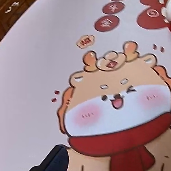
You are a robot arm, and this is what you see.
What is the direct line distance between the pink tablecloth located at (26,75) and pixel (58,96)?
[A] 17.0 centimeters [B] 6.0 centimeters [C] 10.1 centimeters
C
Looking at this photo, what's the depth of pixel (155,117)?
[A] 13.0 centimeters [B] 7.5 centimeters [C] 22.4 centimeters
C
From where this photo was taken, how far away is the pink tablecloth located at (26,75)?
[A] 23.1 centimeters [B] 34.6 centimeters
B
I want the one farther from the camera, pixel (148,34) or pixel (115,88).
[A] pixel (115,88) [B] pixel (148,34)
B
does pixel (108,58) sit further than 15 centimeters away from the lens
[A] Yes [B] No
A
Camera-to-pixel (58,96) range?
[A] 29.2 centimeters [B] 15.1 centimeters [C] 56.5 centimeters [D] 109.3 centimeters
A
